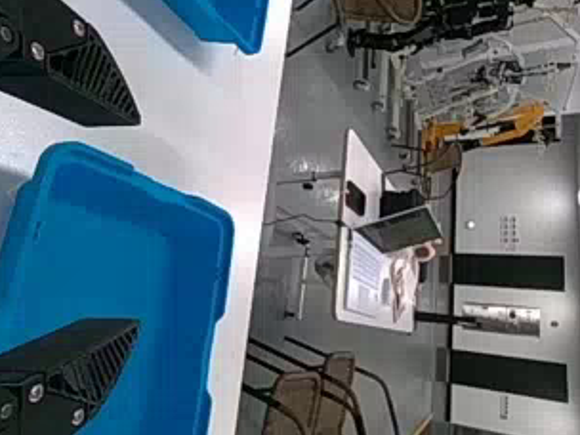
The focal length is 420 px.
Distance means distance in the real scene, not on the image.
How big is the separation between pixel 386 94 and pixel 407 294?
281.0 centimetres

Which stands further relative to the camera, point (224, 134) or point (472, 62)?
point (472, 62)

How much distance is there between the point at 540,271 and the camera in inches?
273.61

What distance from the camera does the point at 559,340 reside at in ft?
22.099

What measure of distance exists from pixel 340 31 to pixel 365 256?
2.243m

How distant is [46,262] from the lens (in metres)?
0.352

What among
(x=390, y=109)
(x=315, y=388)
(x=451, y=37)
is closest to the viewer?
(x=315, y=388)

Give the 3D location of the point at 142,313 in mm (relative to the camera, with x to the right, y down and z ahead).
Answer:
(-163, 106, 452)

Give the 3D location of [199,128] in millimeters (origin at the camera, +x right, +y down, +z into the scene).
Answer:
(-120, -118, 547)

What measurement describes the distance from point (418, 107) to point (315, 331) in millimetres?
3738

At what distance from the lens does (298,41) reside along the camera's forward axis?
2581 mm

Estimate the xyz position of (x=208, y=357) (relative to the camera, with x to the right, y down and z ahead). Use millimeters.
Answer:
(-89, 155, 453)

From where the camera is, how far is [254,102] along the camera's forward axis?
26.56 inches

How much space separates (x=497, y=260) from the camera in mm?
7234

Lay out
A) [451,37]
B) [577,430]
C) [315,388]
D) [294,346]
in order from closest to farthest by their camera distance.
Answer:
[315,388] → [294,346] → [451,37] → [577,430]

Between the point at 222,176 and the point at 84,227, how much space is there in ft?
0.781

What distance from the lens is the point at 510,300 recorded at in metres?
7.102

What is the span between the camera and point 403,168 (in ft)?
16.595

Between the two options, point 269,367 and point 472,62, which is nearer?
point 269,367

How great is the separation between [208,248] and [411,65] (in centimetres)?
518.7

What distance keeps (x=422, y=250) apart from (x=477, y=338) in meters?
6.048

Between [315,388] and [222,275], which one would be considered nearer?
[222,275]

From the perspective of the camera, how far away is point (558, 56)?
520.2cm
